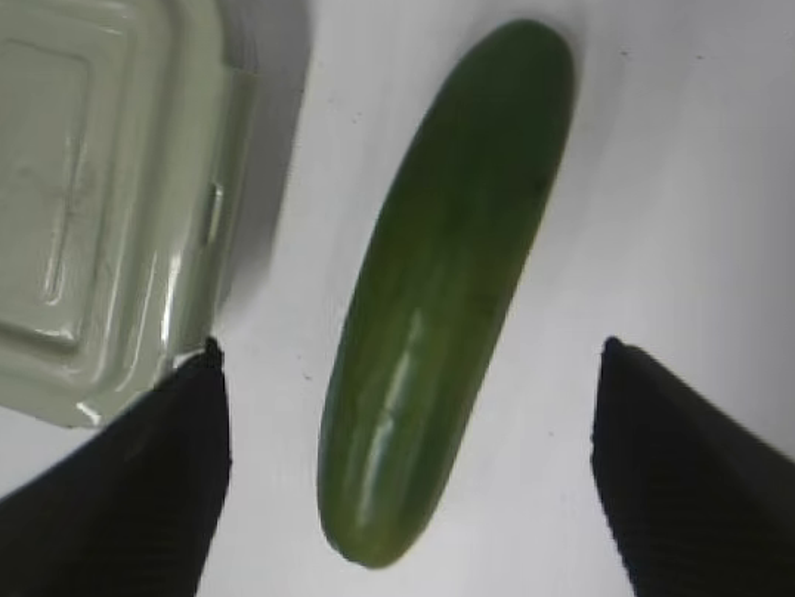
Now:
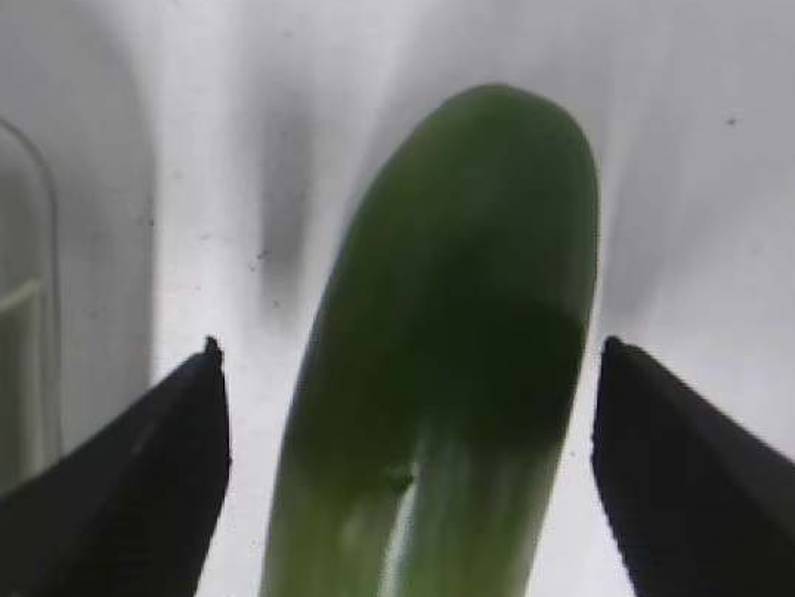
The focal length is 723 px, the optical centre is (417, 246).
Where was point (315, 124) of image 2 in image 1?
[403, 39]
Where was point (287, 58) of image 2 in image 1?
[392, 2]
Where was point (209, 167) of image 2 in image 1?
[339, 60]
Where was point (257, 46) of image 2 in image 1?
out of view
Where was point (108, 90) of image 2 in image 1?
[291, 14]
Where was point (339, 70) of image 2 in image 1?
[420, 10]
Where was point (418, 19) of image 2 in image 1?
out of view
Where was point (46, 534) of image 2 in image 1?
on the gripper
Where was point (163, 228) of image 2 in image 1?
[307, 95]
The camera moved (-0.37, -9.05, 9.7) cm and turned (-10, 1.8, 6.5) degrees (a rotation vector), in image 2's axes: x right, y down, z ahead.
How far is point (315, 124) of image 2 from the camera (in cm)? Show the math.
Match in image 1: (403, 39)
Lens distortion: small
Corrected for the turn = (403, 39) rotated by (10, -1.8, -6.5) degrees = (346, -102)
Parallax in y = -102 - 124 = -226 px
Pixels from centre = -102 - 246 = -348 px
Depth = (focal length * move down - pixels from centre * move ahead) / parallax = (723 * (-9.05) - (-348) * 9.7) / (-226) = (-6543.15 - (-3375.6)) / (-226) = -3167.55 / (-226) = 14.0 cm
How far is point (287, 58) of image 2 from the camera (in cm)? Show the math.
Match in image 1: (392, 2)
Lens distortion: small
Corrected for the turn = (392, 2) rotated by (10, -1.8, -6.5) degrees = (329, -143)
Parallax in y = -143 - 58 = -201 px
Pixels from centre = -143 - 246 = -389 px
Depth = (focal length * move down - pixels from centre * move ahead) / parallax = (723 * (-9.05) - (-389) * 9.7) / (-201) = (-6543.15 - (-3773.3)) / (-201) = -2769.85 / (-201) = 13.8 cm
